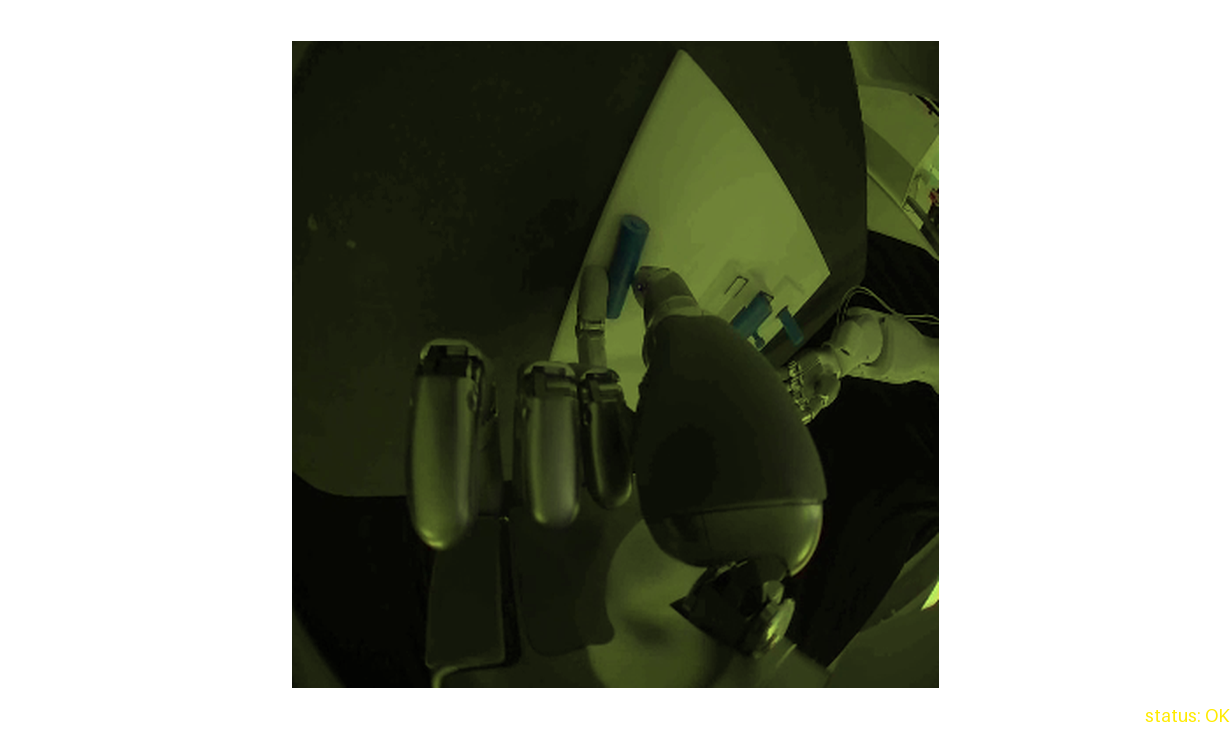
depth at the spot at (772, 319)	28.8 centimetres
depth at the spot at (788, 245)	18.2 centimetres
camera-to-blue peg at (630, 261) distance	11.7 centimetres
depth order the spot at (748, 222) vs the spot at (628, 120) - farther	The spot at (748, 222)
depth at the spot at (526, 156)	8.0 centimetres
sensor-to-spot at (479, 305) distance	12.5 centimetres
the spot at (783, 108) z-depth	8.4 centimetres
